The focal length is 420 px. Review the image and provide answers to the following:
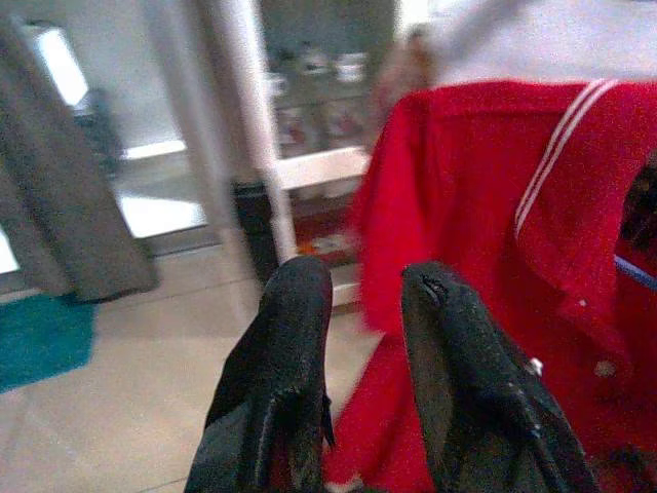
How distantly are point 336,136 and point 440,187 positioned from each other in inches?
23.42

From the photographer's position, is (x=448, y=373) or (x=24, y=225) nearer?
(x=448, y=373)

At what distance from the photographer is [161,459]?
834 mm

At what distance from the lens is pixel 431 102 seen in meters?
0.276

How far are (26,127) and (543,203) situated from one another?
955 mm

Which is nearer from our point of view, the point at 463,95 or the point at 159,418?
the point at 463,95

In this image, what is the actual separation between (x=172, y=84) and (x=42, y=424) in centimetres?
79.5

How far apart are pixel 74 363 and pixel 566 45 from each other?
1.143 metres

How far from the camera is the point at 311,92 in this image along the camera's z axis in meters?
0.830

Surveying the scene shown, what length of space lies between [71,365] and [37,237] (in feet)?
1.029

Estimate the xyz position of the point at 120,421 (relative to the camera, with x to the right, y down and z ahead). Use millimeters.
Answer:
(-451, 374, 894)

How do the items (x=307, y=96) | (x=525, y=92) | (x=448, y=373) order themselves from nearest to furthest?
1. (x=448, y=373)
2. (x=525, y=92)
3. (x=307, y=96)

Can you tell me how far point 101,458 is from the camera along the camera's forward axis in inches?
33.21

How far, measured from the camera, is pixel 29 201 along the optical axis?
2.937 ft

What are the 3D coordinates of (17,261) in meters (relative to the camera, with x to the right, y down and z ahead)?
(-0.714, 0.034, 0.953)

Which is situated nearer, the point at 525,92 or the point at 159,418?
the point at 525,92

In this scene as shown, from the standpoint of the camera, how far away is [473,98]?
260mm

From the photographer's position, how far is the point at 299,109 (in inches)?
32.88

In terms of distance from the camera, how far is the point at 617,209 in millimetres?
212

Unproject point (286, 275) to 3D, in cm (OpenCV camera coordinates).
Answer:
(-0.9, 0.6, 8.6)

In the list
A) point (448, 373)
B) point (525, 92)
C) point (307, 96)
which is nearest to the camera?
point (448, 373)

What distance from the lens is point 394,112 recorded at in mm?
295

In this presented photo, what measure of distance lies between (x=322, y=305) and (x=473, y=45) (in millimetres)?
276
